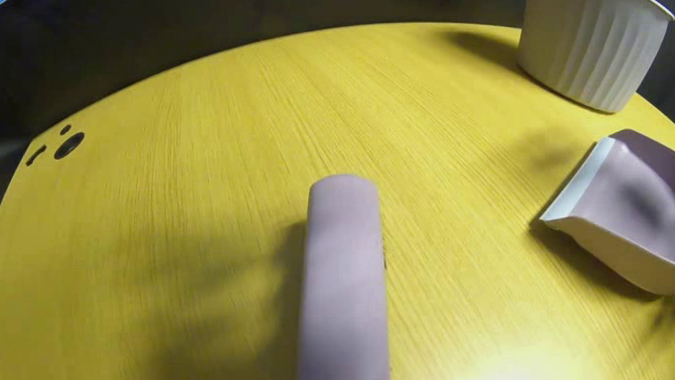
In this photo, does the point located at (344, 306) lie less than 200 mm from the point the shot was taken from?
yes
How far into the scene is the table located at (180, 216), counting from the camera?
The table located at (180, 216) sits about 212 mm away.
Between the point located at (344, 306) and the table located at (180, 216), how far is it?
roughly 157 mm
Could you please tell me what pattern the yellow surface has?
Wood grain
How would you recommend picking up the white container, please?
Grip it gently by the rim
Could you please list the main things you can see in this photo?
Yellow table, white container, pinkish scoop-like object, pinkish rounded bar
